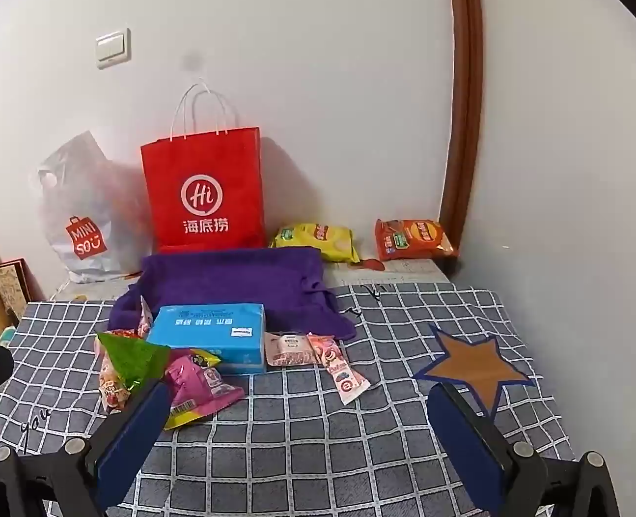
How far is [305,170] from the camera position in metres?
0.67

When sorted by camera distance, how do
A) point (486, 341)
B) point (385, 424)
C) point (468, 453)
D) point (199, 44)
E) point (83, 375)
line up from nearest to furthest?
1. point (468, 453)
2. point (385, 424)
3. point (83, 375)
4. point (486, 341)
5. point (199, 44)

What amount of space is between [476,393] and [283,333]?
0.945ft

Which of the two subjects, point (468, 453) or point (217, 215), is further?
point (217, 215)

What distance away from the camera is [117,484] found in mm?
51

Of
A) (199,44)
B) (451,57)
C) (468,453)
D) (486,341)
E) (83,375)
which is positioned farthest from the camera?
(451,57)

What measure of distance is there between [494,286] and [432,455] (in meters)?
0.46

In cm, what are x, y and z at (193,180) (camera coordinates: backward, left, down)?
(-53.3, 23.3, -15.5)

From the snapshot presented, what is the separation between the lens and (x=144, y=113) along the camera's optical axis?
0.54 m

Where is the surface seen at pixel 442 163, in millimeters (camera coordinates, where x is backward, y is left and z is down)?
(-703, -315, -247)

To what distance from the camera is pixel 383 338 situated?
0.43m

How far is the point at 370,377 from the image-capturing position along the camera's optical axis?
1.189 ft

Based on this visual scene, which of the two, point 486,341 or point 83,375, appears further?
point 486,341

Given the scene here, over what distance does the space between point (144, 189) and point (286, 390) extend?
1.848 feet

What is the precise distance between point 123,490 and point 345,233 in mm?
648

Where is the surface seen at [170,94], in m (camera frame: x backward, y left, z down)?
(-0.531, 0.307, -0.367)

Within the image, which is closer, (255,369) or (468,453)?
(468,453)

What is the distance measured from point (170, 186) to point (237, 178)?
137mm

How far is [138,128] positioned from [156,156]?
147mm

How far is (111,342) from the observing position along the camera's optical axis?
25.7 cm

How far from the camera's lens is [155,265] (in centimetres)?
55.3

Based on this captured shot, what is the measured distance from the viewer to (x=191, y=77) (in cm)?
52.4

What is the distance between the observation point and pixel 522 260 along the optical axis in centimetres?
50.6
